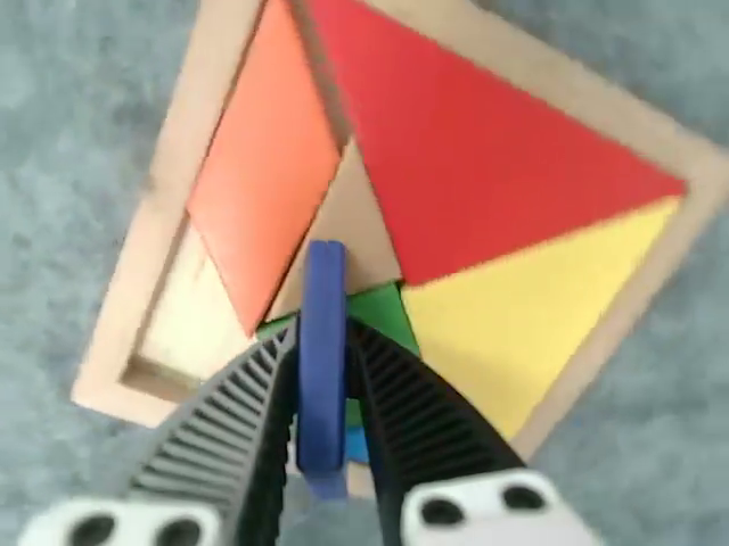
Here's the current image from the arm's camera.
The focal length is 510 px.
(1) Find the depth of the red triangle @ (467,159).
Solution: ~4.6 inches
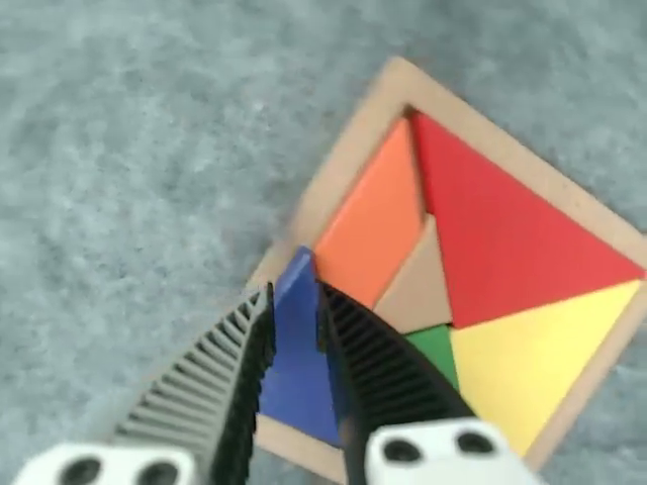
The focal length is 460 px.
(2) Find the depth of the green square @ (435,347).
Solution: ~5.8 inches
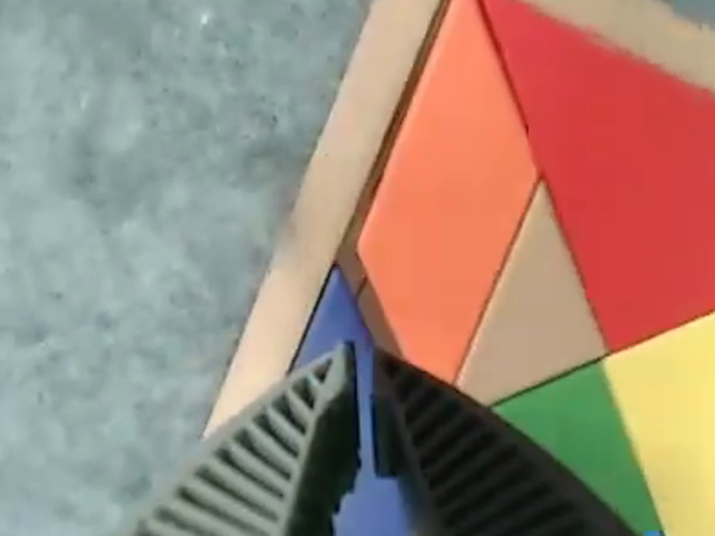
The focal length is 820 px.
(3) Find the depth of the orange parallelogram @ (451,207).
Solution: ~5.9 inches
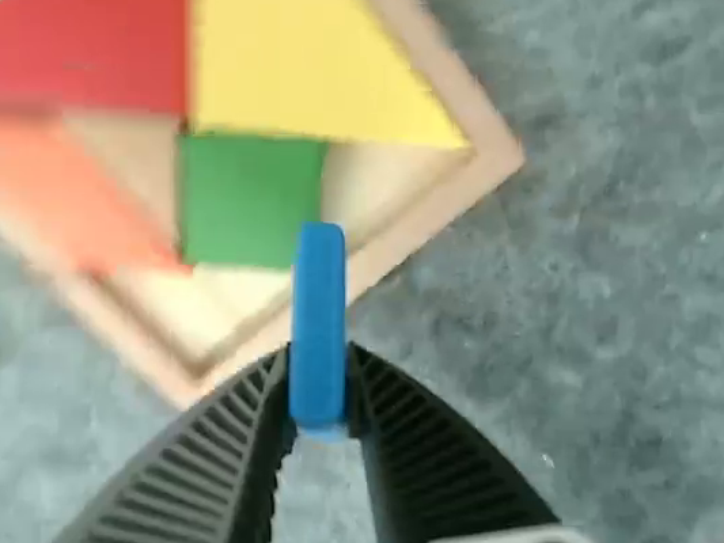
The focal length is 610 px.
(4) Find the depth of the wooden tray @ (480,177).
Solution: ~6.3 inches
